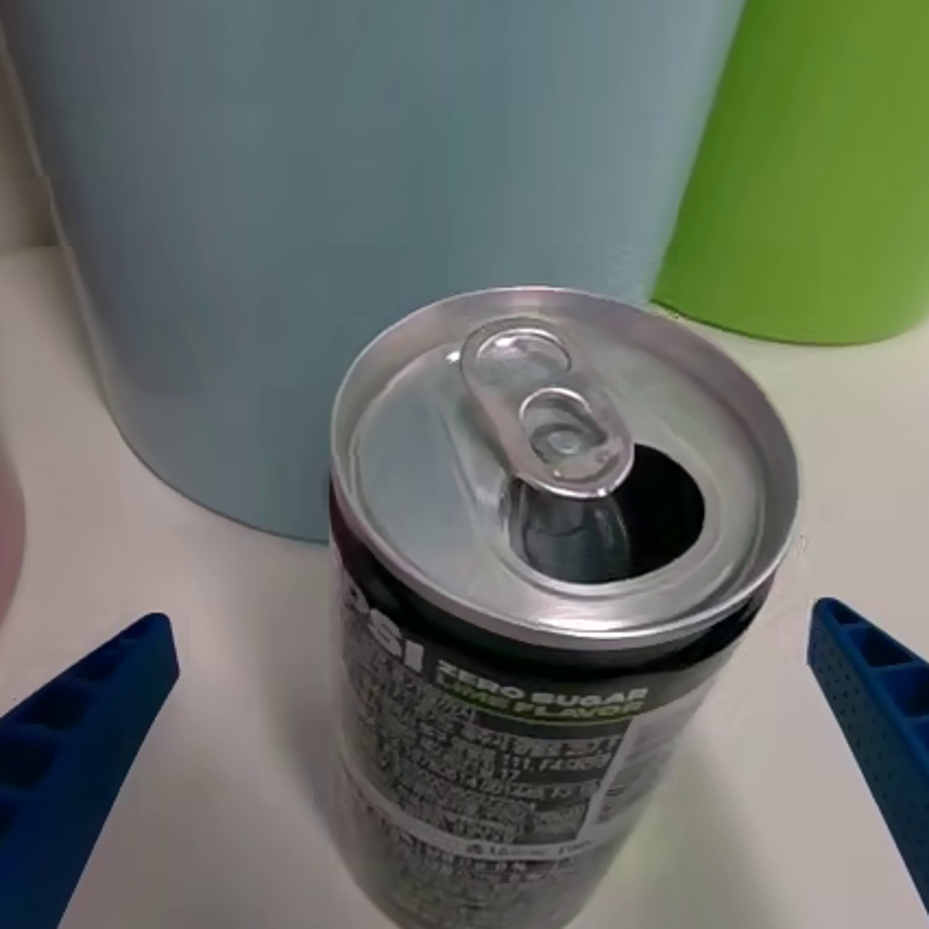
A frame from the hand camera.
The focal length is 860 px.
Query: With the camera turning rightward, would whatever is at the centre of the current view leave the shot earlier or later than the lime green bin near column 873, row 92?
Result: earlier
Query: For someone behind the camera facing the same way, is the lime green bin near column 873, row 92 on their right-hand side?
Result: yes
